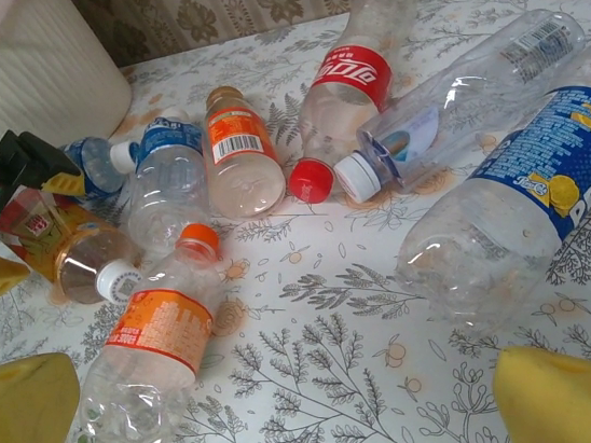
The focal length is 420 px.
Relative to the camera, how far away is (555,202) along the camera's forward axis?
0.663ft

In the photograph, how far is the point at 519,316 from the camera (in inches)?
8.97

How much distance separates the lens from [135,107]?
557 mm

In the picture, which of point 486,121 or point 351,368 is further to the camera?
point 486,121

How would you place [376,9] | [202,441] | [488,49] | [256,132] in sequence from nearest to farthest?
1. [202,441]
2. [488,49]
3. [256,132]
4. [376,9]

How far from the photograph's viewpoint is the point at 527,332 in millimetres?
222

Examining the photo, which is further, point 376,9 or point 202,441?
point 376,9

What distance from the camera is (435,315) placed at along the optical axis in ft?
0.802

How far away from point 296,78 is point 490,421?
1.183 feet

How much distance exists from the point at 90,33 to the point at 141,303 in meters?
0.418

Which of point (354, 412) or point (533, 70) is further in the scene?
point (533, 70)

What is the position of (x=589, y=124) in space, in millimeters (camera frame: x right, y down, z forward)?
(147, -49, 213)

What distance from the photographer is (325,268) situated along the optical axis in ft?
0.956

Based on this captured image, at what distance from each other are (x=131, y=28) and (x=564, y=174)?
2.149 feet

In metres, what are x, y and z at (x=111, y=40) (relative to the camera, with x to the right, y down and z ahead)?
(-0.308, -0.303, 0.680)

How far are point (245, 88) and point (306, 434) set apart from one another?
14.48 inches

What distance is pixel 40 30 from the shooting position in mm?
433

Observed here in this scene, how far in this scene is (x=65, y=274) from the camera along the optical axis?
0.308 m

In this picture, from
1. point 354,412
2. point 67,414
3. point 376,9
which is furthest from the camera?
point 376,9

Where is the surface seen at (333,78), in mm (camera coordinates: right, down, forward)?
(28, -107, 313)

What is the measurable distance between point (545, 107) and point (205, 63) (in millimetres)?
443

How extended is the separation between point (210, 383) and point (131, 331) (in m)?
0.063

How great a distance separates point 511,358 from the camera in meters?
0.090
